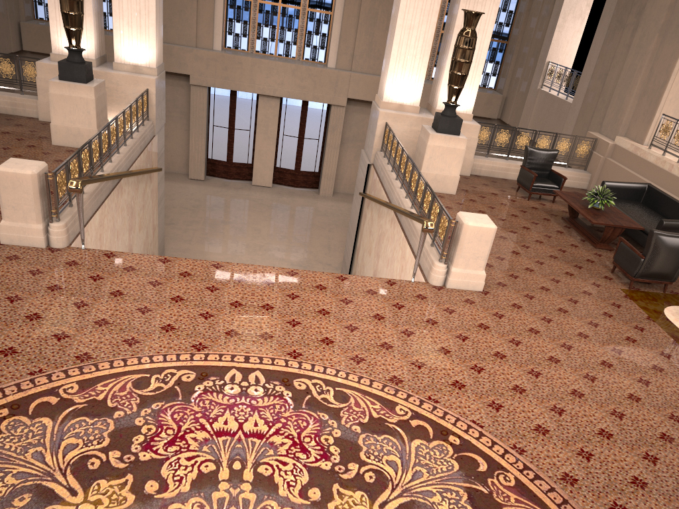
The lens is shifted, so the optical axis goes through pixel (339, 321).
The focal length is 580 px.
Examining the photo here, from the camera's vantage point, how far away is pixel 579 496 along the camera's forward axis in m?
4.17

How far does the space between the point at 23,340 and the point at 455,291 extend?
445 cm

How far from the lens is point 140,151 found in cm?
946

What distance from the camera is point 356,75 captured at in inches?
649

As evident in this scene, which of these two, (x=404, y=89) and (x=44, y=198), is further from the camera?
(x=404, y=89)

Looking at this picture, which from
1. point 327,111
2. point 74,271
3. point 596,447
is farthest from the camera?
point 327,111

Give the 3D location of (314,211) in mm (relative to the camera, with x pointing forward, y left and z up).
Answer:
(16969, 722, 3190)

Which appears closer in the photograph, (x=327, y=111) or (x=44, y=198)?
(x=44, y=198)

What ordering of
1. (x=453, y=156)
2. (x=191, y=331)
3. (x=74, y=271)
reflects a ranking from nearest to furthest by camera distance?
(x=191, y=331) → (x=74, y=271) → (x=453, y=156)

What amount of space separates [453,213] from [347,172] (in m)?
9.94

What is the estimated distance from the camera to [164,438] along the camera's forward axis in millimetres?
4060

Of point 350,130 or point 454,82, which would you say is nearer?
point 454,82

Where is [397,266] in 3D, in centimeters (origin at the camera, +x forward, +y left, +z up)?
(833, -83, 79)

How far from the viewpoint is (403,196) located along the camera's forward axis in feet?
28.8

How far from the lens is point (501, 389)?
5.20 metres

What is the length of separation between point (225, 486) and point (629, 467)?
10.1 feet

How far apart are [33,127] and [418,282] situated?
7300mm

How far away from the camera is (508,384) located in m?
5.29

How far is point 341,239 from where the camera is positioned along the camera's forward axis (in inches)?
609

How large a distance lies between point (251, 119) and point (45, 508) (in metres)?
15.7

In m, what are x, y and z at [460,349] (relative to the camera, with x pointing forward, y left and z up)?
(5.68, -1.18, -0.27)

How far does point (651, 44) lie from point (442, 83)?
388cm

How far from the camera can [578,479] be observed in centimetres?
433
